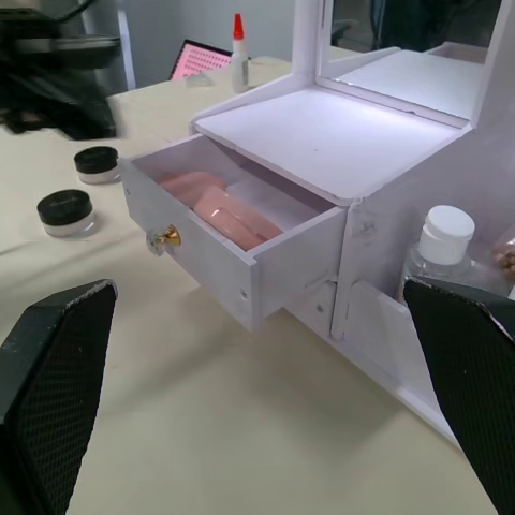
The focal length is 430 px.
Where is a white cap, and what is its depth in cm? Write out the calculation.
Position in the image: (449, 231)
Edge pixels: (437, 263), (456, 208)
Size in the image = √((456 - 437)² + (263 - 208)²) = 58 px
True size ≈ 3.0 cm
Depth = focal length · true size / size in the image = 430 · 3.0 / 58 = 22.2 cm
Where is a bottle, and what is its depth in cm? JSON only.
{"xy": [240, 59], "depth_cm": 73.4}
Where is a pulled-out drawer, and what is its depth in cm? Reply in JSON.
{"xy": [255, 281], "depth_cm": 20.6}
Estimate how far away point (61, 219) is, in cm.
41.7
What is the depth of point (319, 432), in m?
0.256
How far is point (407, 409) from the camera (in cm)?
26.6
